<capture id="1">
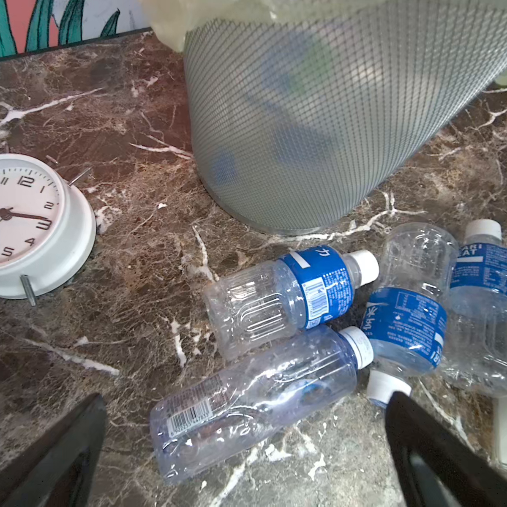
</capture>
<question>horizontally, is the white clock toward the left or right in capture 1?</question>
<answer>left</answer>
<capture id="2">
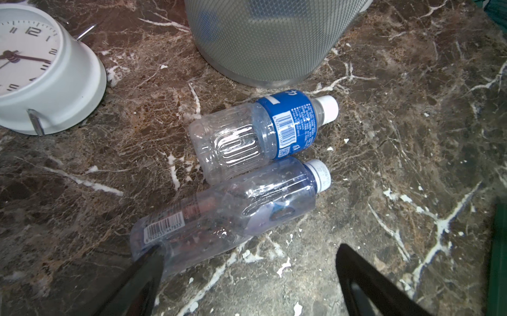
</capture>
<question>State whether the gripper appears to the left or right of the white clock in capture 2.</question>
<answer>right</answer>
